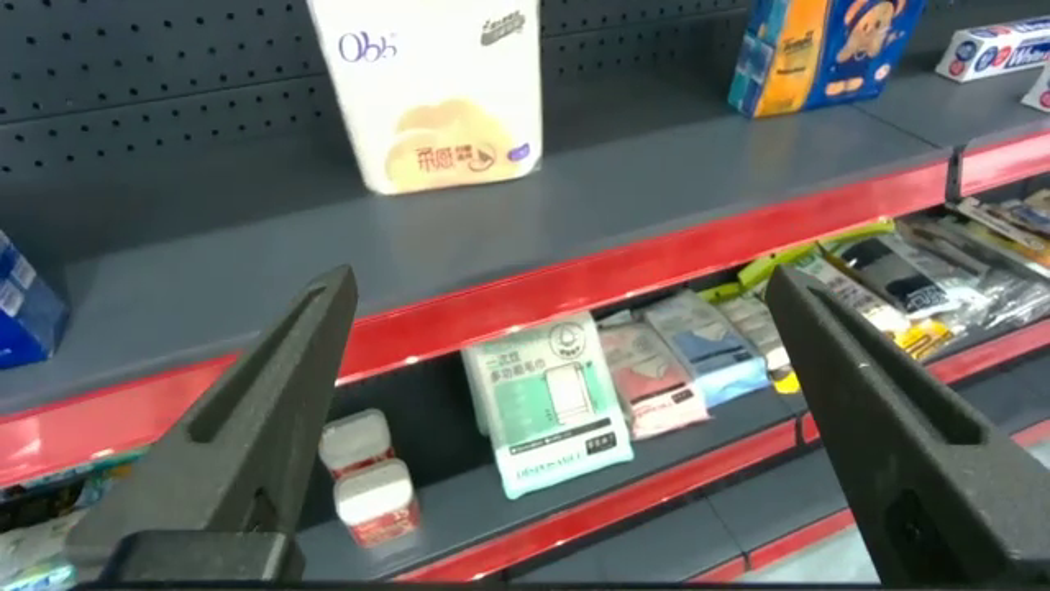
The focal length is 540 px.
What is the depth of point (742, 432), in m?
0.75
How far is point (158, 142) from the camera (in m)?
0.53
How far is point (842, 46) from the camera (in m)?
0.50
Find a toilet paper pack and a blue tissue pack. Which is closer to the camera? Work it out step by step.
Toilet paper pack: at (433, 91), depth ≈ 39.2 cm
Blue tissue pack: at (816, 50), depth ≈ 49.4 cm
Comparison: 39.2 < 49.4
Closer to the camera: toilet paper pack
